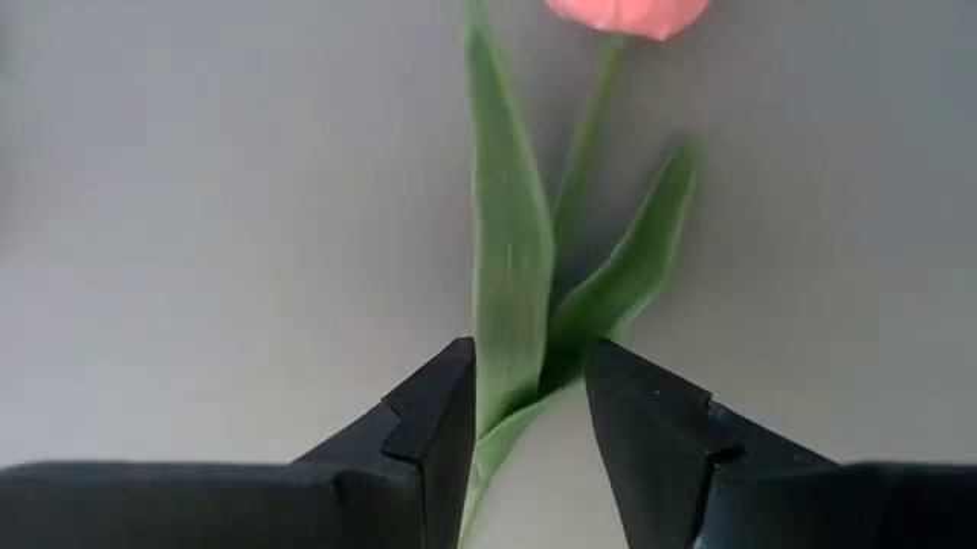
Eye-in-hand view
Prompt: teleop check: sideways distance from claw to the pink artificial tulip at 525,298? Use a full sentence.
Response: In the left-right direction, the pink artificial tulip at 525,298 is displaced from the claw by 0.3cm left.

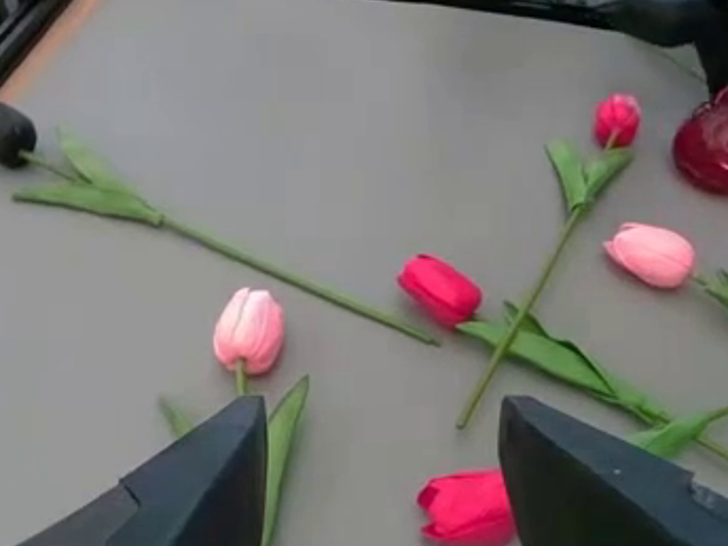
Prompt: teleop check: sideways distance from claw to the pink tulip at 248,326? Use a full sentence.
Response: In the left-right direction, the pink tulip at 248,326 is displaced from the claw by 4.9cm left.

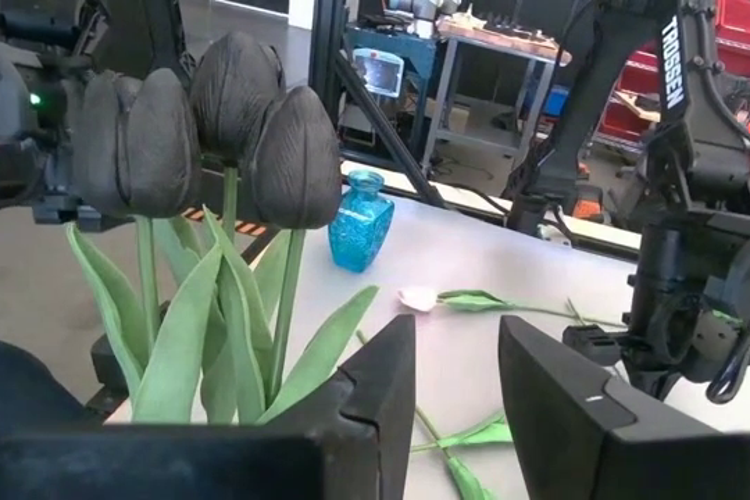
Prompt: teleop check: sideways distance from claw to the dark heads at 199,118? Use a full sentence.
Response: In the left-right direction, the dark heads at 199,118 is displaced from the claw by 8.5cm left.

